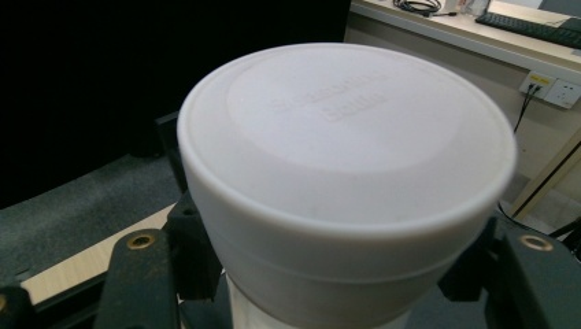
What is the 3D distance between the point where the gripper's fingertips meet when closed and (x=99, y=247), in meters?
0.60

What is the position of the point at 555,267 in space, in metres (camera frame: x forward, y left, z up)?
(0.061, -0.055, -0.022)

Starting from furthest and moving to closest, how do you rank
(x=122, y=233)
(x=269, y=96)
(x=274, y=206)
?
(x=122, y=233)
(x=269, y=96)
(x=274, y=206)

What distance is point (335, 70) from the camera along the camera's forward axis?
7.8cm

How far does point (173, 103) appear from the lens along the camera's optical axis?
1349mm

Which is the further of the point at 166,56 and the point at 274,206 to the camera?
the point at 166,56

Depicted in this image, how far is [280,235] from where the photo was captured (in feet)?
0.16

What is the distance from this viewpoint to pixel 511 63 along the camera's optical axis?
113.4cm

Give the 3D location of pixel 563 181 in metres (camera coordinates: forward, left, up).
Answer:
(1.220, -1.129, -0.072)

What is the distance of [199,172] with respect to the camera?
0.176 feet

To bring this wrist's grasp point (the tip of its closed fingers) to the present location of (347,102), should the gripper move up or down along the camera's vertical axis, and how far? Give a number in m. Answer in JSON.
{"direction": "up", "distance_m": 0.021}

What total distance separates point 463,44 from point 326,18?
2.004 ft

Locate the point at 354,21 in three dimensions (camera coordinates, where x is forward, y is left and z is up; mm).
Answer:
(1554, -336, 749)

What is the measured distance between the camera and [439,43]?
1.30m

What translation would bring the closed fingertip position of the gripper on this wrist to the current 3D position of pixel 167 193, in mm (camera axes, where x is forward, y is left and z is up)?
(1344, 607, -139)

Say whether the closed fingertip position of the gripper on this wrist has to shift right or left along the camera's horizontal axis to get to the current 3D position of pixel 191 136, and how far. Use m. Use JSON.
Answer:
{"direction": "left", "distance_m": 0.029}

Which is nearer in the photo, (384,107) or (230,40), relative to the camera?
(384,107)

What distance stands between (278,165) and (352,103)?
0.03 m

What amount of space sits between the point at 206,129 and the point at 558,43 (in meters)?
1.54

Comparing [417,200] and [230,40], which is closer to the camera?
[417,200]

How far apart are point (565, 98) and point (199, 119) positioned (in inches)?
56.94

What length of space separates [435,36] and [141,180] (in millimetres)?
1528

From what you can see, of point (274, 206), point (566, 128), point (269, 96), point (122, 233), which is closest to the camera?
point (274, 206)

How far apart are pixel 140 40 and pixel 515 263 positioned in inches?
50.82

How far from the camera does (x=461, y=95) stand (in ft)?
0.23

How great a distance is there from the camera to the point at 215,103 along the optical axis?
0.07 m

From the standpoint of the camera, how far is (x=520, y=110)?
120.4 cm
